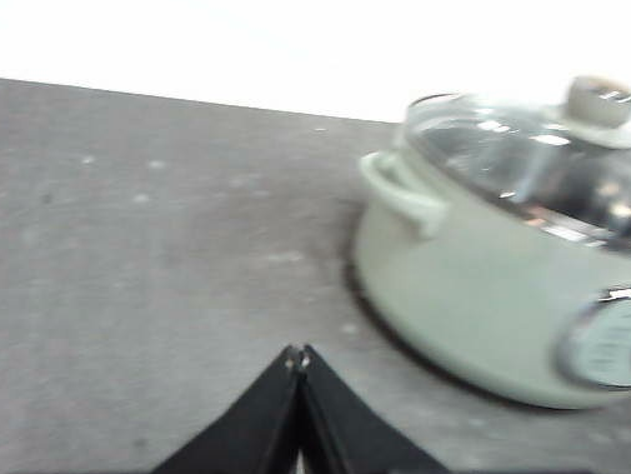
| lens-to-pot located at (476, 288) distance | 34.5 centimeters |
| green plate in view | 0 |
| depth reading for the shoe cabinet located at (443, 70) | not visible |
